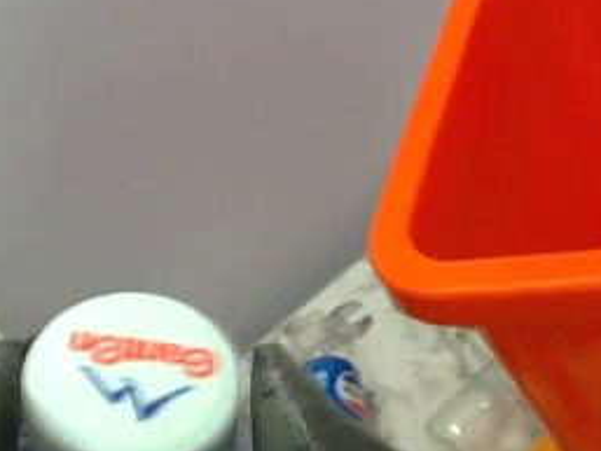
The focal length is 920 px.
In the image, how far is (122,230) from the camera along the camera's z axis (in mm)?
906

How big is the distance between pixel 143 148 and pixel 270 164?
141mm

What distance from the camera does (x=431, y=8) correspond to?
0.99m

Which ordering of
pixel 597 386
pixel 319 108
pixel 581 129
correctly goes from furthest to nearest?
1. pixel 319 108
2. pixel 581 129
3. pixel 597 386

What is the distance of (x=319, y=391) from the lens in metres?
0.12

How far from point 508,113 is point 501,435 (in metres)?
0.35

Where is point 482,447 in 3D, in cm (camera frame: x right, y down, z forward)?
(14.1, 17.5, 74.2)

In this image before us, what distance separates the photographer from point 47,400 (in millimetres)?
122

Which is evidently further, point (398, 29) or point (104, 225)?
point (398, 29)

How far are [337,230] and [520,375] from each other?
648mm

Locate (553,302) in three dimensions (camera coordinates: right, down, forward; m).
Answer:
(0.083, 0.026, 0.317)

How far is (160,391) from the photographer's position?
125 millimetres

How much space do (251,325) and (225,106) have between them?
0.25 m

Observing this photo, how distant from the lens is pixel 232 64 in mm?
902

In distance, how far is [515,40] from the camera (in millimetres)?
498

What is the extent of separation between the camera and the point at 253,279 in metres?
1.00

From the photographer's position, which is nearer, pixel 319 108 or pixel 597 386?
pixel 597 386

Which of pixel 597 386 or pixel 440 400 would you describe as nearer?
pixel 597 386

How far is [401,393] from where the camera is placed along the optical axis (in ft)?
2.73

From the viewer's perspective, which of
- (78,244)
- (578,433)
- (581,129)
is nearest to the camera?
(578,433)

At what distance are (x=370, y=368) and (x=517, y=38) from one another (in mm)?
439

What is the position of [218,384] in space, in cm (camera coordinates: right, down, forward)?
(-1.2, 2.2, 12.7)

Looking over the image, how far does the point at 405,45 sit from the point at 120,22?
1.033 feet
